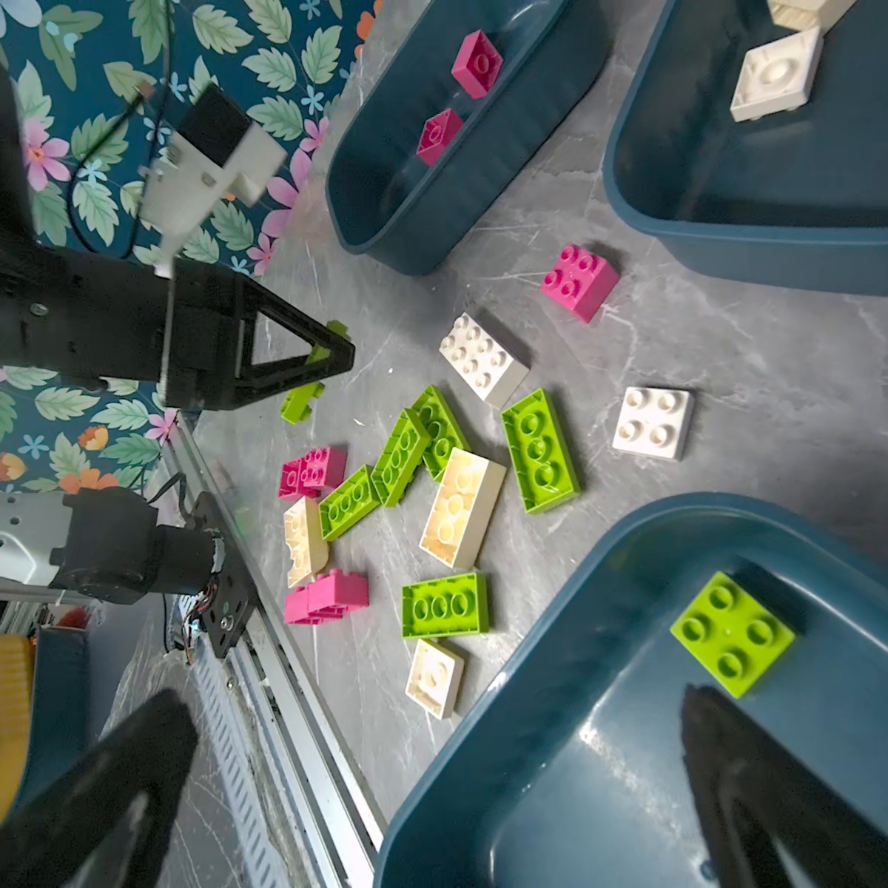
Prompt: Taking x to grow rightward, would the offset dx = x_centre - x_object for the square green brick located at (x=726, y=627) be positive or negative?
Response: Negative

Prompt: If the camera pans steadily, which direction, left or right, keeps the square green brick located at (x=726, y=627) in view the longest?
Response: Right

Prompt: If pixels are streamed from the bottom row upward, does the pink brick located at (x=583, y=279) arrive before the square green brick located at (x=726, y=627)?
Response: No

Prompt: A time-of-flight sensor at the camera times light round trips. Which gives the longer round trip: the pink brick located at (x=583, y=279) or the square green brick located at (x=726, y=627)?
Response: The pink brick

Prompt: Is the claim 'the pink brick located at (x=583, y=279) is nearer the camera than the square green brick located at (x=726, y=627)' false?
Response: Yes

